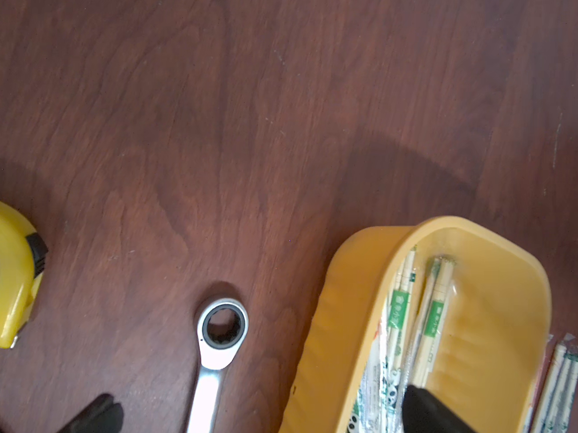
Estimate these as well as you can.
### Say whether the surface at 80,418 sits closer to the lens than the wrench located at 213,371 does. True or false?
True

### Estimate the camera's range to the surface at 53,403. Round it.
About 14 cm

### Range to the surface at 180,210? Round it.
About 17 cm

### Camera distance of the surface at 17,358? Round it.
About 13 cm

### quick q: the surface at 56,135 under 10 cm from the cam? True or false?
False

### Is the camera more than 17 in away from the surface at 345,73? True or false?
False

